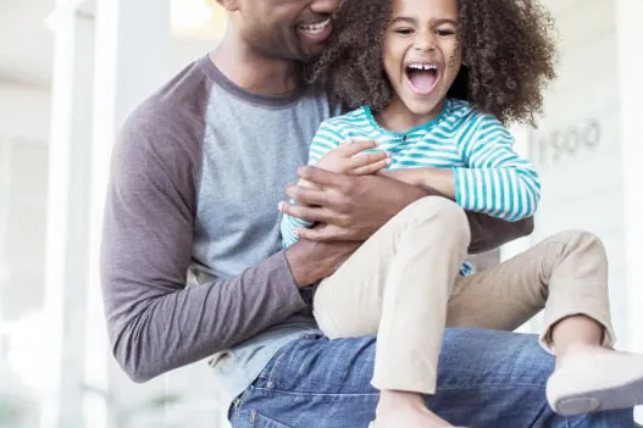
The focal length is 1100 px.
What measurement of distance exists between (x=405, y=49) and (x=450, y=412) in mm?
549

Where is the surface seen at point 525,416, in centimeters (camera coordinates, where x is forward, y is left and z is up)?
(137, -25, -25)

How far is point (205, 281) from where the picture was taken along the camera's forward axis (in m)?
1.73

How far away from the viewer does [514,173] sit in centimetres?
149

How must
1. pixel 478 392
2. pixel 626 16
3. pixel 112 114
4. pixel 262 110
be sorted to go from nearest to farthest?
pixel 478 392 → pixel 262 110 → pixel 112 114 → pixel 626 16

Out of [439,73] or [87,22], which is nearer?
[439,73]

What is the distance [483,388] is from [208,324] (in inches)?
15.5

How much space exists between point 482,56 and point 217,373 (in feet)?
2.03

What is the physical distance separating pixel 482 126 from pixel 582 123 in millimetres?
2666

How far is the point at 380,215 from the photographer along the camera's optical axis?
4.87ft

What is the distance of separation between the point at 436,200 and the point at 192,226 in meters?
0.45

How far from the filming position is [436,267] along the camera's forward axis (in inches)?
51.3

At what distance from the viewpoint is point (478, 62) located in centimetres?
162

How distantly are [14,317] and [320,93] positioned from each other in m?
4.34

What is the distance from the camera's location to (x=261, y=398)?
157 cm

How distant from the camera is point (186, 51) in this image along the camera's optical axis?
16.8ft

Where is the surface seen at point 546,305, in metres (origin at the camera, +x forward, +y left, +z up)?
(1.41, -0.29, -0.12)

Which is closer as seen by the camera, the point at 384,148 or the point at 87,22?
the point at 384,148

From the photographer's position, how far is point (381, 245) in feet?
4.55

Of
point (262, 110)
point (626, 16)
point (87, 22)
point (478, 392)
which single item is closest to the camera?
point (478, 392)

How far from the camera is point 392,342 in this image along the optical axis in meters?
1.28

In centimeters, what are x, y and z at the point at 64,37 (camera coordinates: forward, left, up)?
(285, 66, 46)
